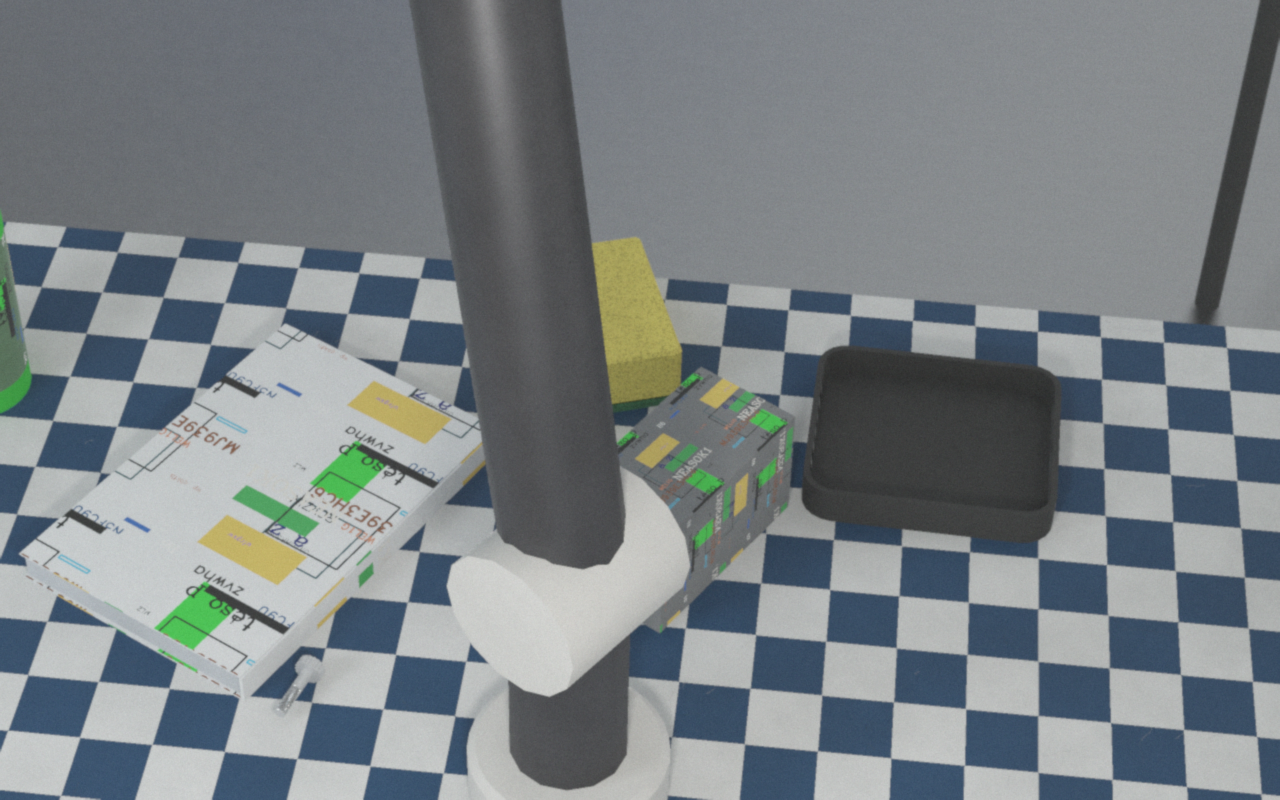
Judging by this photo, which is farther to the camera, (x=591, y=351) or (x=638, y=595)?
(x=638, y=595)

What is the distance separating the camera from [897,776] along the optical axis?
1318mm

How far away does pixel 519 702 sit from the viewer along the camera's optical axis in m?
1.236

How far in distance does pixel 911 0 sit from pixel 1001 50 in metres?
0.148

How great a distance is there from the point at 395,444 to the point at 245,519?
9.5cm

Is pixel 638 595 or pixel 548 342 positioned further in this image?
pixel 638 595

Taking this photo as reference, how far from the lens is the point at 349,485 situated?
1.431m

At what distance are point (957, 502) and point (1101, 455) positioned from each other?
0.093m

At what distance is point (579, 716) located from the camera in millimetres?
1228

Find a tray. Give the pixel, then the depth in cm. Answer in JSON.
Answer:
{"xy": [933, 444], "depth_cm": 148.4}

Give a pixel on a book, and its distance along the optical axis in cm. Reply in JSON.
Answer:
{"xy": [259, 509], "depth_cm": 141.7}

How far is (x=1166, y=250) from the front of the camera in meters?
3.072

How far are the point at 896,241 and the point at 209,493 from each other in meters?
1.746

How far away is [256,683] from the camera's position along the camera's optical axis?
1.348m

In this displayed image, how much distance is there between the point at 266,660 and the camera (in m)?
1.347

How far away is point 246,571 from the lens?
1384mm

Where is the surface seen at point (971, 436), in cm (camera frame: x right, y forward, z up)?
(18.4, 148.9, -2.0)

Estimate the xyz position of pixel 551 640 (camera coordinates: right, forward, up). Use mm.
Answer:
(-38, 1163, -104)

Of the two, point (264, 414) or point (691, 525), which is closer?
point (691, 525)
